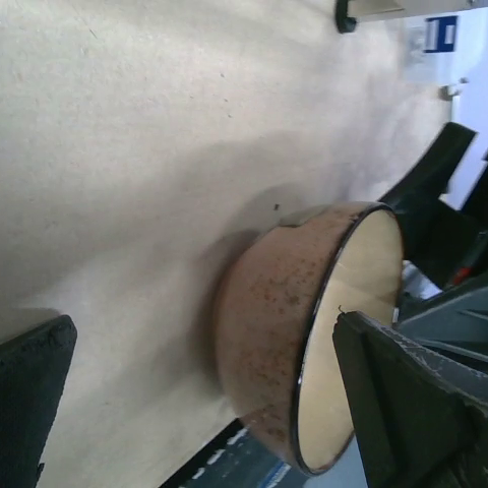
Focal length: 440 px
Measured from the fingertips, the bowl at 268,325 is 3.0 centimetres away.
